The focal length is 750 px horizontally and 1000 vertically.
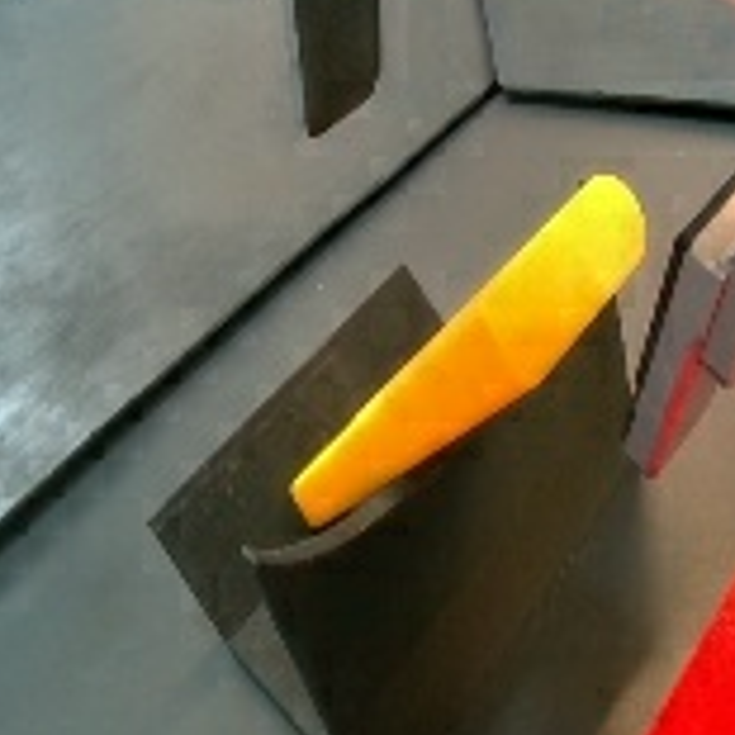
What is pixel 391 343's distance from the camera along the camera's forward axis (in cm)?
28.3

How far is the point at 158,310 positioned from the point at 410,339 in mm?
157

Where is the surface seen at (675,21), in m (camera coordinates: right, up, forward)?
(0.158, 0.134, 0.371)

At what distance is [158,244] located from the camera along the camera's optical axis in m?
0.395

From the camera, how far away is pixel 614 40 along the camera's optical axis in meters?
0.399

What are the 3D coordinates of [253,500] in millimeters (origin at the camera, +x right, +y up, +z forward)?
(-38, -34, 256)

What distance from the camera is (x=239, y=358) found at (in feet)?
1.236

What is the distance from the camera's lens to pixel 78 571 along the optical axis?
1.024 ft

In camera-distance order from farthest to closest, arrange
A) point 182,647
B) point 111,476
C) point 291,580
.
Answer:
1. point 111,476
2. point 182,647
3. point 291,580

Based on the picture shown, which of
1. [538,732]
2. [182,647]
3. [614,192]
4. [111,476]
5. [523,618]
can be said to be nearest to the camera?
[614,192]

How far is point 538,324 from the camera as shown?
0.124 meters

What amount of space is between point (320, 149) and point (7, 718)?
26.7 centimetres

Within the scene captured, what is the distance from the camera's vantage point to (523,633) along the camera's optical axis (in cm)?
21.0

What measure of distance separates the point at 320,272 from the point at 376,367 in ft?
0.437

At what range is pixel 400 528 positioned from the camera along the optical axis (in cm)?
17.3

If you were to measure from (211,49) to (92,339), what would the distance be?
5.82 inches

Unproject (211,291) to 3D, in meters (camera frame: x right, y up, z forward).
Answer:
(-0.080, 0.029, 0.393)

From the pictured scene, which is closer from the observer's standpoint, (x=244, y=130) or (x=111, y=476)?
(x=111, y=476)

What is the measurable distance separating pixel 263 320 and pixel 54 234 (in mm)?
107

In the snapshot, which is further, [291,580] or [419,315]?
[419,315]

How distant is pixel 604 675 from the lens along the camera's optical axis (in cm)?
19.1

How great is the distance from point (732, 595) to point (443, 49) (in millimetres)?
385

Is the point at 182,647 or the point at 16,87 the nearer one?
the point at 182,647
